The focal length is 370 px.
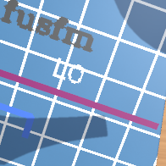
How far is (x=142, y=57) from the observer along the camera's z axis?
0.19m

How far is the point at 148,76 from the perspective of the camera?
19.2cm

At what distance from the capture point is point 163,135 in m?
0.20

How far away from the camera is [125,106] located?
197mm

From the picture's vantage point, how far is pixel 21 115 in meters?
0.20
